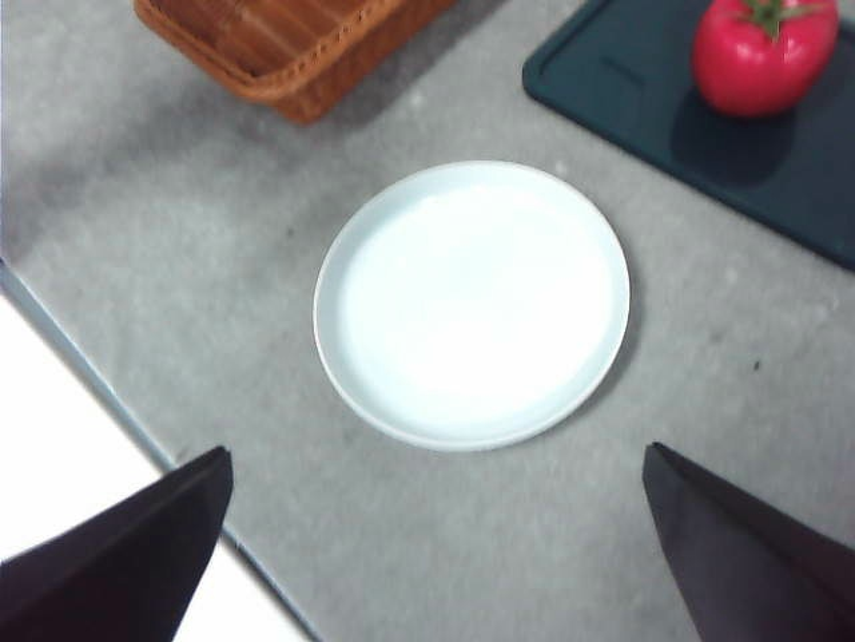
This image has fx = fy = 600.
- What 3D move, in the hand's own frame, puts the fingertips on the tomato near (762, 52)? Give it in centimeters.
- right 17.9 centimeters; up 8.9 centimeters; forward 26.1 centimeters
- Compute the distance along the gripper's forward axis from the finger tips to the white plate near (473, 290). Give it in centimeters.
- about 24.7 centimeters
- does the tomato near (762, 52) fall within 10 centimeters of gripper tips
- no
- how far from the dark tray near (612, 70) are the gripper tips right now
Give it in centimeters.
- about 38.3 centimeters
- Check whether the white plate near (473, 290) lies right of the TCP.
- yes
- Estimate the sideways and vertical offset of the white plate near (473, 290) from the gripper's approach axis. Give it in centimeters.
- right 2.1 centimeters; down 4.5 centimeters
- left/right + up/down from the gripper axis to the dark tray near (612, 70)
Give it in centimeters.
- right 12.2 centimeters; up 8.1 centimeters
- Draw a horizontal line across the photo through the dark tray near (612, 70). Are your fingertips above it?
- no
